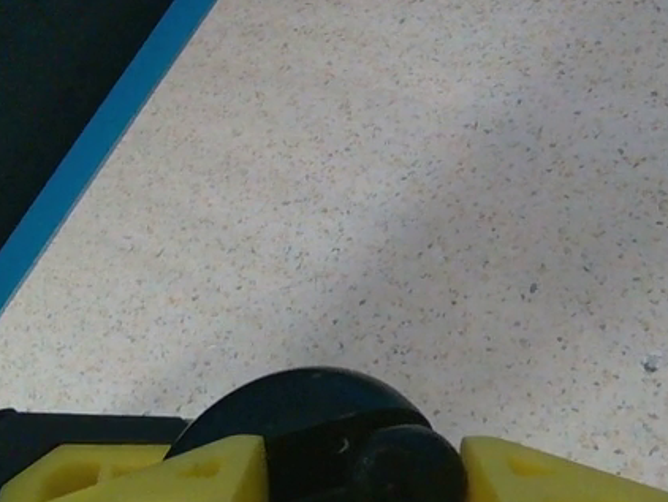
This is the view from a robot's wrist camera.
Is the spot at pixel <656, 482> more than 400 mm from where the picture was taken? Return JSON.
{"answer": false}

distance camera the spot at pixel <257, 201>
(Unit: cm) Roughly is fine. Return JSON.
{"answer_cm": 43}

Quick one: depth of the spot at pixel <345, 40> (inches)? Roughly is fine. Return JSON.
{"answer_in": 18}

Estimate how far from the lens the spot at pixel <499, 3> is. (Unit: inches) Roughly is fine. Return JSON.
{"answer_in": 16}

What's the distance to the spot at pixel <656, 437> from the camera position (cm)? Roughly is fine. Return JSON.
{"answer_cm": 25}

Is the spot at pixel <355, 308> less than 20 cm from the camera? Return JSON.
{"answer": false}

